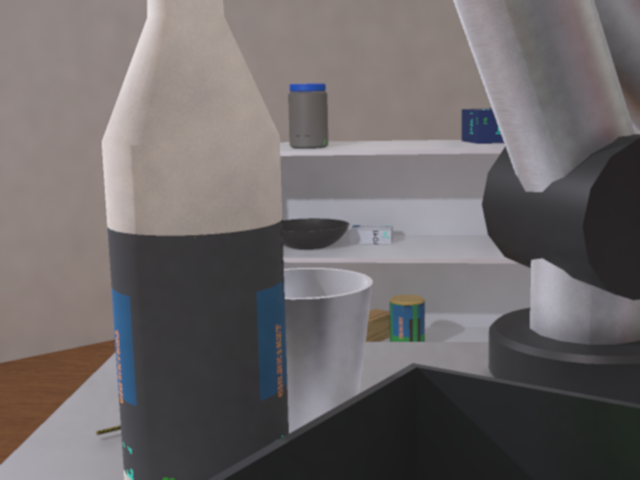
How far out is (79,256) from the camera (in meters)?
3.34

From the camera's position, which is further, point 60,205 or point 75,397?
point 60,205

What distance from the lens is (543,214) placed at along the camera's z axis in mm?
558

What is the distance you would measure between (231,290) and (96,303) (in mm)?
3183

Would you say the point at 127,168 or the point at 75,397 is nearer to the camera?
the point at 127,168

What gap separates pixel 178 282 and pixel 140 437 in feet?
0.24

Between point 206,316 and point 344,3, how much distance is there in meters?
3.78

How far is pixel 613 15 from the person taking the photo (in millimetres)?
562

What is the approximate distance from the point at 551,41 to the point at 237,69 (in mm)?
241

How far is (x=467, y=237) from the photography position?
1909 millimetres

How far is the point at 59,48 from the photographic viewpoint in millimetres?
3192

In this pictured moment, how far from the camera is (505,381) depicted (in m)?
0.39

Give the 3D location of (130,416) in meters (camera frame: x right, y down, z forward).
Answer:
(-0.081, 0.075, 0.368)

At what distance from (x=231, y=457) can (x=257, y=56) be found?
11.394 feet

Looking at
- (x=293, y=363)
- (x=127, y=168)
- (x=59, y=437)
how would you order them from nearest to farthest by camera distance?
(x=127, y=168) → (x=293, y=363) → (x=59, y=437)

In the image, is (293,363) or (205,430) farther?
(293,363)

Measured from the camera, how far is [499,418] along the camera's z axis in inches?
15.26

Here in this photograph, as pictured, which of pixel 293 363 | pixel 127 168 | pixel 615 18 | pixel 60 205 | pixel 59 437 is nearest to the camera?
pixel 127 168

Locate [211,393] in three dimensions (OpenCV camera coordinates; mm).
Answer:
(-45, 63, 354)

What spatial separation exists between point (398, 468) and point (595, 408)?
0.10 meters

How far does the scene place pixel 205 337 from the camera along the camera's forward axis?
35.0cm

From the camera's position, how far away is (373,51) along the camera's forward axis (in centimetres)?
409.7

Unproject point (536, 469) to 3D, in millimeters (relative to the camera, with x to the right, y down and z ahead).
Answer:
(96, 102, 381)
